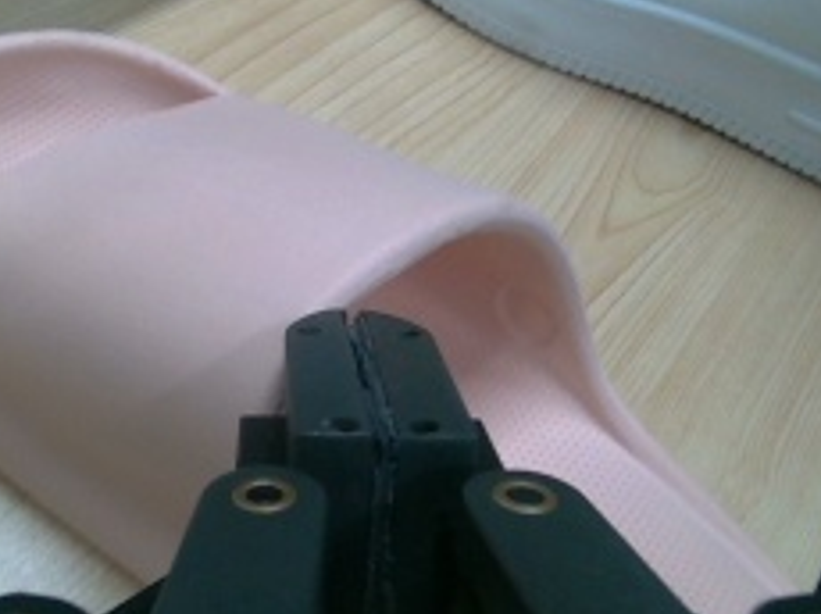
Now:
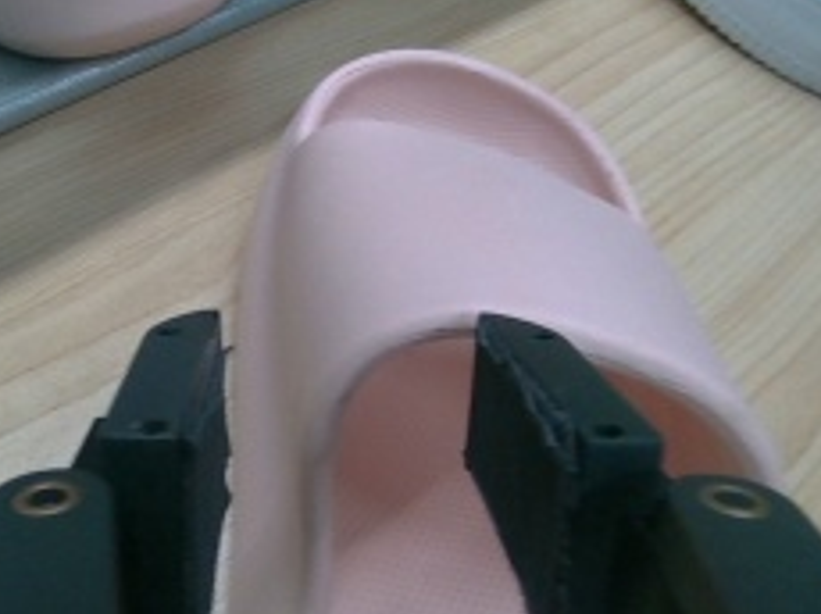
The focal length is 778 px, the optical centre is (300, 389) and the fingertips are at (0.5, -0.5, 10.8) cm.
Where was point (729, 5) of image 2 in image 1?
out of view
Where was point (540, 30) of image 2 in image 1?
[231, 1]
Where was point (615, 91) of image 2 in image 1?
[311, 61]
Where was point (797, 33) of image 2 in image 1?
out of view
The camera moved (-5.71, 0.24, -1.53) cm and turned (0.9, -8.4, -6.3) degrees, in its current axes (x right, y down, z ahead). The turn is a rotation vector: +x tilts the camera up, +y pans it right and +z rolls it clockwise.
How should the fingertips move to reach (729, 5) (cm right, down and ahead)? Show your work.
Match in image 1: out of view, so can't triangulate
Depth by eye ≈ 28.2 cm
Right of the camera ≈ 15.8 cm
Down from the camera ≈ -14.1 cm
Offset = (right, down, depth) − fingertips = (15.8, -14.1, 28.2) − (0.5, -0.5, 10.8) = (15.3, -13.6, 17.4) cm
Between the fingers? no
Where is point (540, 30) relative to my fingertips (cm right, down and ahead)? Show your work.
Match in image 1: (231, 1)
Lens distortion: small
Without the rotation = (231, 1) rotated by (-0.9, 8.4, 6.3) degrees = (387, 17)
Parallax in x = 387 − 540 = -153 px
Pixels from centre = 387 − 300 = 87 px
Depth = (focal length × move right − pixels from centre × move ahead) ÷ parallax = (778 × (-5.71) − 87 × (-1.53)) ÷ (-153) = (-4442.38 − (-133.11)) ÷ (-153) = -4309.27 ÷ (-153) = 28.2 cm
Right of the camera = (x − centre x) × depth ÷ focal length = (540 − 300) × 28.2 ÷ 778 = 8.7 cm
Down from the camera = (y − centre y) × depth ÷ focal length = (30 − 389) × 28.2 ÷ 778 = -13.0 cm
Offset = (right, down, depth) − fingertips = (8.7, -13.0, 28.2) − (0.5, -0.5, 10.8) = (8.2, -12.5, 17.4) cm
Between the fingers? no
